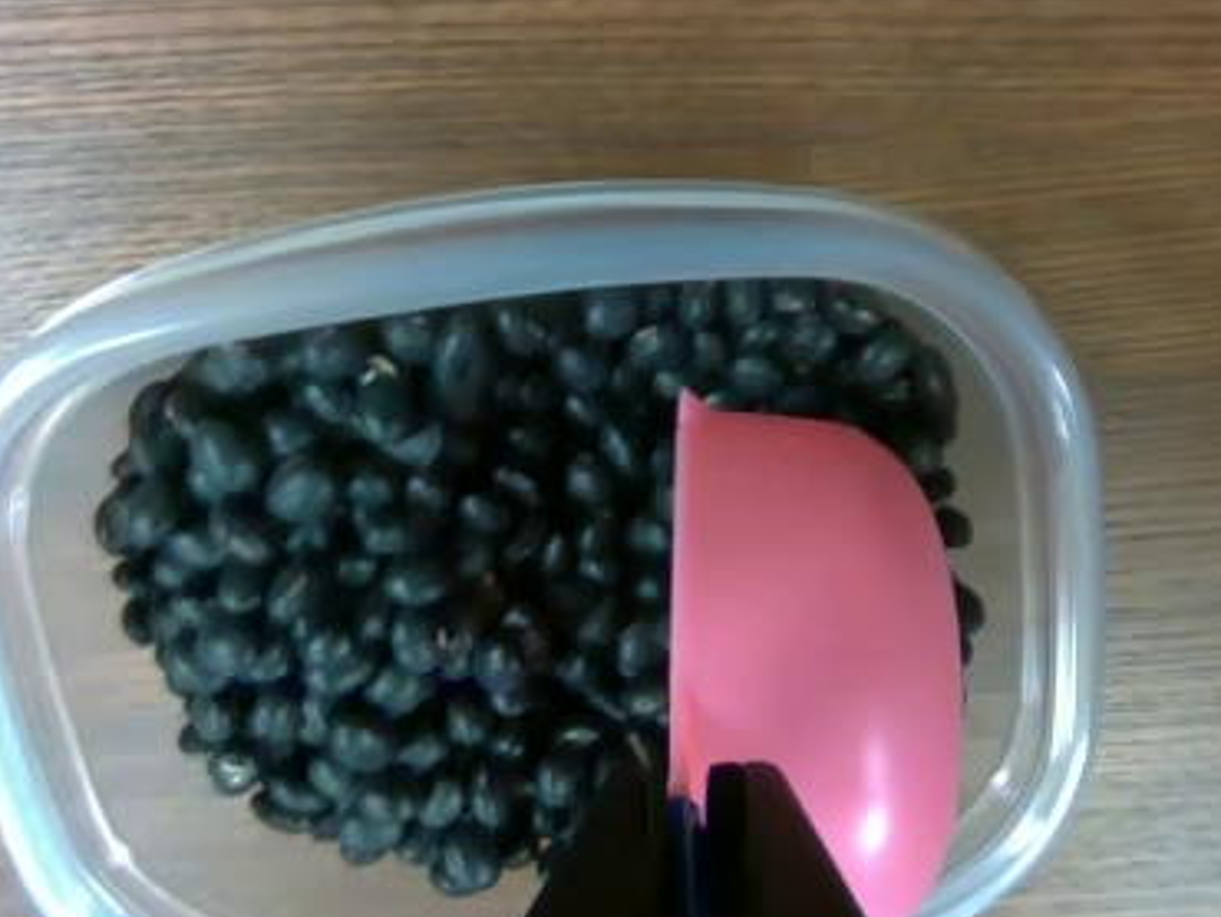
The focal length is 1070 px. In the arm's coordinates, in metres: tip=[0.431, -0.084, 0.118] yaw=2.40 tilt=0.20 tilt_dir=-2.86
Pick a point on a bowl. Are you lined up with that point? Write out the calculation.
Bowl: at (222, 908)
Where the gripper would land: (681, 718)
Error right in the picture ≈ -0.068 m
Error up in the picture ≈ -0.058 m
Picture right, in the arm's axes = (cos(yaw), sin(yaw)) = (cos(2.40), sin(2.40)) = (-0.737, 0.675)
Picture up, in the arm's axes = (-sin(yaw), cos(yaw)) = (-0.675, -0.737)
Move = error right × picture right + error up × picture up = -0.068 × (-0.737, 0.675) + (-0.058) × (-0.675, -0.737) = (0.089, -0.003) m
Goal = tip + move = (0.431, -0.084) + (0.089, -0.003) = (0.520, -0.087) m
Distance to move = √(0.089² + (-0.003)²) = 0.089 m
Lined up (within 0.02 m)? 0.089 ≥ 0.02, so no
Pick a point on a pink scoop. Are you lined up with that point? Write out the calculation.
Pink scoop: at (816, 625)
Where the gripper would land: (681, 718)
Error right in the picture ≈ 0.016 m
Error up in the picture ≈ 0.006 m
Picture right, in the arm's axes = (cos(yaw), sin(yaw)) = (cos(2.40), sin(2.40)) = (-0.737, 0.675)
Picture up, in the arm's axes = (-sin(yaw), cos(yaw)) = (-0.675, -0.737)
Move = error right × picture right + error up × picture up = 0.016 × (-0.737, 0.675) + 0.006 × (-0.675, -0.737) = (-0.016, 0.006) m
Goal = tip + move = (0.431, -0.084) + (-0.016, 0.006) = (0.415, -0.078) m
Distance to move = √((-0.016)² + 0.006²) = 0.017 m
Lined up (within 0.02 m)? 0.017 < 0.02, so yes
